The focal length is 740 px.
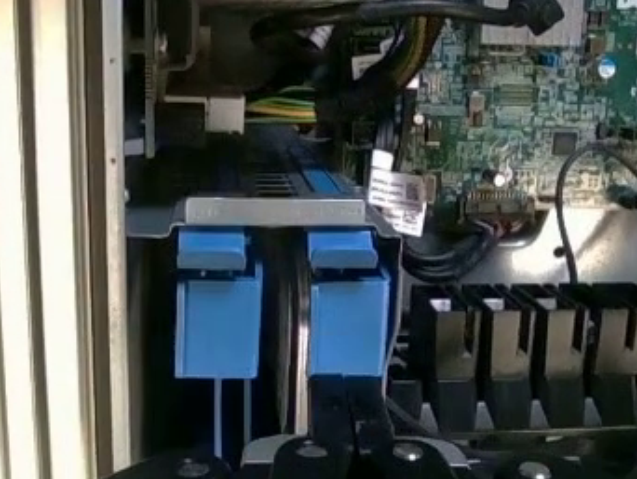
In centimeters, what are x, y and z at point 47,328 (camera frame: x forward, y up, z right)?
(34.7, -4.3, -12.9)

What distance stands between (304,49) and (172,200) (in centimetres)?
13.6

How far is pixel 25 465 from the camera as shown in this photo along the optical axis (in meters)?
0.363

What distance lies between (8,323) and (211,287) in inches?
7.95

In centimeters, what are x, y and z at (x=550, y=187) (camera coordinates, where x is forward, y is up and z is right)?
(33.8, 2.4, 10.6)

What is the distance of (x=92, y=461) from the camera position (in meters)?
0.367

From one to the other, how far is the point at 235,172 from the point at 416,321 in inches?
4.24

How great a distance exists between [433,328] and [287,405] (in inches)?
3.10

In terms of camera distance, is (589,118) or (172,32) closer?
(172,32)

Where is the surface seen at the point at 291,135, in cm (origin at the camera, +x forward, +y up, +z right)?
(26.7, 3.8, -1.0)

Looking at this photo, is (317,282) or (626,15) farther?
(626,15)

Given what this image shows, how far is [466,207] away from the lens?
0.331m

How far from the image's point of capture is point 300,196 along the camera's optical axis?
0.611 ft

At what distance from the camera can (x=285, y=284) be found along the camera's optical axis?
0.197 m

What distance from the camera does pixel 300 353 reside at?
197mm

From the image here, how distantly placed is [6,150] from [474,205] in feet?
0.695

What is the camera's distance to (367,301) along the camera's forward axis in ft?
0.626

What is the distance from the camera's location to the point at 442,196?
1.092 feet

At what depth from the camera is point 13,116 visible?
1.045 feet

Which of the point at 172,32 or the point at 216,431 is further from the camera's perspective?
the point at 216,431

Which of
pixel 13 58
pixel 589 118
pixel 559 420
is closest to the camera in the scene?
pixel 559 420

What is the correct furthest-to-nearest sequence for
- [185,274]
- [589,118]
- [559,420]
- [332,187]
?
[589,118], [559,420], [332,187], [185,274]
